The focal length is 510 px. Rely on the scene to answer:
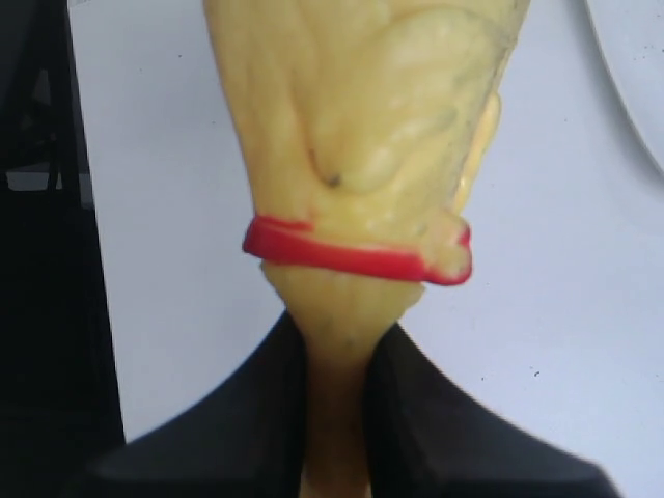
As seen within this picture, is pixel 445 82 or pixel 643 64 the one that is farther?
pixel 643 64

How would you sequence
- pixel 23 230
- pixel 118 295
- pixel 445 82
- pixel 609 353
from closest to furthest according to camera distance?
pixel 445 82, pixel 609 353, pixel 118 295, pixel 23 230

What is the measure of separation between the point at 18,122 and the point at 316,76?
16.16 inches

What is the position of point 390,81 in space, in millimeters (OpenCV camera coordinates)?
(10, -24, 84)

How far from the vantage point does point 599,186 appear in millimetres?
298

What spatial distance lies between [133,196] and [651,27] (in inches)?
13.21

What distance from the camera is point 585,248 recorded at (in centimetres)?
29.5

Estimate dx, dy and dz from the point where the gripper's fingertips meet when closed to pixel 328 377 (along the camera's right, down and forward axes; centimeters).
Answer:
(-0.2, -0.5, -2.1)

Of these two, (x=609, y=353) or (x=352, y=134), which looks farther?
(x=609, y=353)

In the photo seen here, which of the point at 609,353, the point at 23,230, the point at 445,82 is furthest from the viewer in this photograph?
the point at 23,230

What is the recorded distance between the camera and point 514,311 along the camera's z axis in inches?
11.67

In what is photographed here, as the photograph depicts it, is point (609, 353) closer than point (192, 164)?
Yes

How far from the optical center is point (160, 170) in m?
0.339

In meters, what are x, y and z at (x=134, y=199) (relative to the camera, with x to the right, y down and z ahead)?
(-0.130, -0.019, 0.339)

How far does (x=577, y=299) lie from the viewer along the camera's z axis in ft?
0.960

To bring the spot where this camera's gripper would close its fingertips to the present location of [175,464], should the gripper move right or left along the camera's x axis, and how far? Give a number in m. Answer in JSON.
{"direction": "left", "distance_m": 0.018}

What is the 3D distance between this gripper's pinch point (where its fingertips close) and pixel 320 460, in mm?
21

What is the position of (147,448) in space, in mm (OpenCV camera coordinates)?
(-21, 25, 60)

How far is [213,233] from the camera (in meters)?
0.329

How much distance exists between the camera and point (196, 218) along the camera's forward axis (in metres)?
0.332

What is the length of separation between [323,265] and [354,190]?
0.014m

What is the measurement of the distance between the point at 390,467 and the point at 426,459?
0.021m

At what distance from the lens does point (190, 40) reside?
13.70 inches

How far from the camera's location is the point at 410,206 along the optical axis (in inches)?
3.59

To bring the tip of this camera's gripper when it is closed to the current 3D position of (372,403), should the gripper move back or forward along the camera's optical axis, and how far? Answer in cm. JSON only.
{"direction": "back", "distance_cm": 2.3}

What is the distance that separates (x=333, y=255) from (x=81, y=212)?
1.524ft

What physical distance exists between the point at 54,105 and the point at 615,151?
1.346 ft
